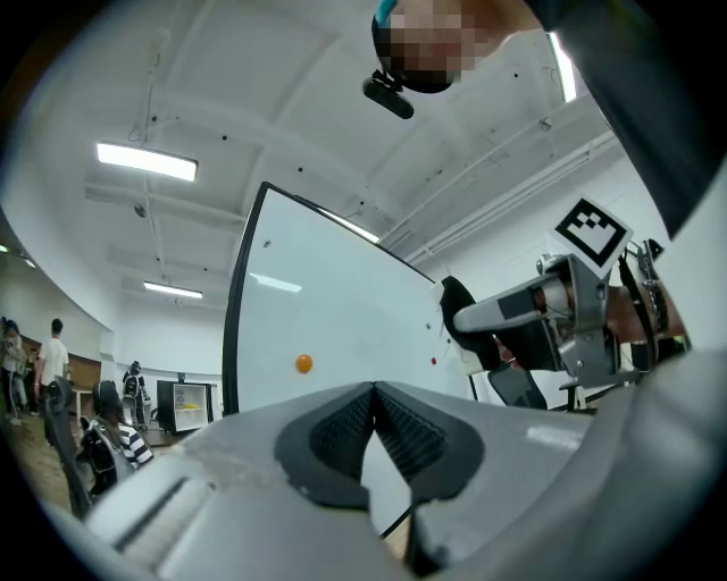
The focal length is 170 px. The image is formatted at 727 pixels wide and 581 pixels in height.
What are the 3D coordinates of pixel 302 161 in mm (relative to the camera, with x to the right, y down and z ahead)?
(-883, -1804, 1921)

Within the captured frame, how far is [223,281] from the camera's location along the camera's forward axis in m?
3.302

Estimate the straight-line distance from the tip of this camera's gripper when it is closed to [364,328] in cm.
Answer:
33.4

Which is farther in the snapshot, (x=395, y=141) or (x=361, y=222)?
(x=361, y=222)

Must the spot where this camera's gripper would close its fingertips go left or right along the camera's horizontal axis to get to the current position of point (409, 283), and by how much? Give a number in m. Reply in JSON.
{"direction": "right", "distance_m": 0.192}

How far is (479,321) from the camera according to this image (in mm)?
145

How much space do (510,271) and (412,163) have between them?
208.2 cm

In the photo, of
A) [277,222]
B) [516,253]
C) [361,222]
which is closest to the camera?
[277,222]

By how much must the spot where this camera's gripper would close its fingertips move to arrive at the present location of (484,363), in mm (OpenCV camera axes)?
(114, 20, 40)

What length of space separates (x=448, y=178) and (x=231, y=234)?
3.739m

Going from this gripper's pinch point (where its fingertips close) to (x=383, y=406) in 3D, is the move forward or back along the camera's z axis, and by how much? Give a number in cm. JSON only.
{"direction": "back", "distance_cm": 1.9}

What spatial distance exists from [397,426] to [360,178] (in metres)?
2.840

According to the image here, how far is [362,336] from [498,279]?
265.8cm

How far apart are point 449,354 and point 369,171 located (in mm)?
2521

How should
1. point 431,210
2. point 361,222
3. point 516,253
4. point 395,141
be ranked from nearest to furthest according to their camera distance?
point 395,141 → point 516,253 → point 431,210 → point 361,222

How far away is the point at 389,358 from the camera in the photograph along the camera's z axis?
18.28 inches

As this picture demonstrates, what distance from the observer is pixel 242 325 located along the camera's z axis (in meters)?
0.236

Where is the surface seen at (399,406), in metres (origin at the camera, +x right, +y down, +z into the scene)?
(0.016, 0.058, 0.077)

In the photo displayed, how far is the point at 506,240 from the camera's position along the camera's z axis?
6.926ft

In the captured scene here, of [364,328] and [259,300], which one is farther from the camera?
[364,328]

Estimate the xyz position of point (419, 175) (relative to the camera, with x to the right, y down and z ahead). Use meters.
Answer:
(0.772, -1.741, 2.172)

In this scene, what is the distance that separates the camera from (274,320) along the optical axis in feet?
0.918

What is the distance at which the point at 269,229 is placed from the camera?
0.345 m

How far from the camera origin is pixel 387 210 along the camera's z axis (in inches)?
112.12

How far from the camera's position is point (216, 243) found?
255.1 centimetres

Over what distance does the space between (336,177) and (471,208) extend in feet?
6.895

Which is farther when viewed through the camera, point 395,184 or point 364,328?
point 395,184
